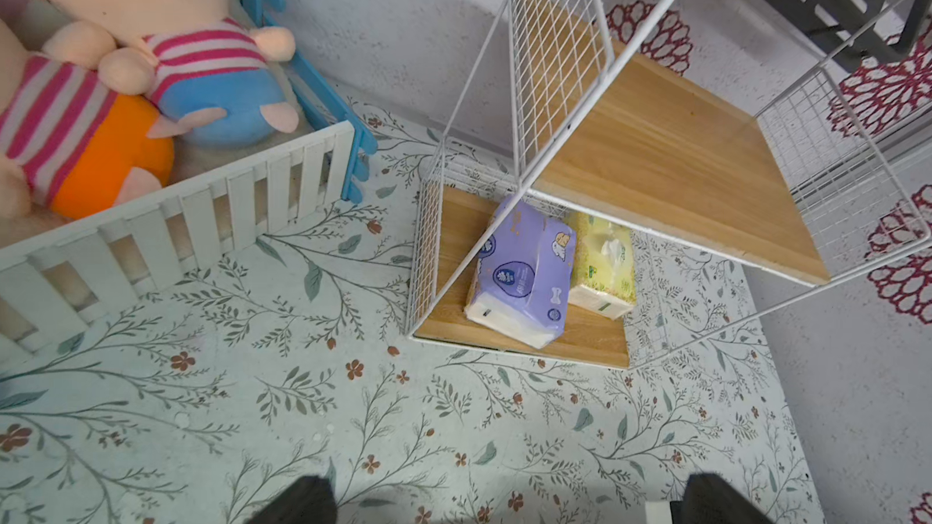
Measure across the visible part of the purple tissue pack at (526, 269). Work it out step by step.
Physical span ≈ 14.5 cm
Opposite edges: (510, 337), (540, 212)
Span in pixels = √((540 - 510)² + (337 - 212)²) = 129 px
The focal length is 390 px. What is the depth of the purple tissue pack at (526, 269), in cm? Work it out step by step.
Depth = focal length · physical span / span in pixels = 390 · 14.5 / 129 = 43.8 cm
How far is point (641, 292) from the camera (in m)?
0.603
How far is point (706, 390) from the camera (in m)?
0.586
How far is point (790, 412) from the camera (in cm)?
70.8
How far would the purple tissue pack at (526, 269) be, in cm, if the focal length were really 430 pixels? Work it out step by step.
Depth = focal length · physical span / span in pixels = 430 · 14.5 / 129 = 48.3 cm
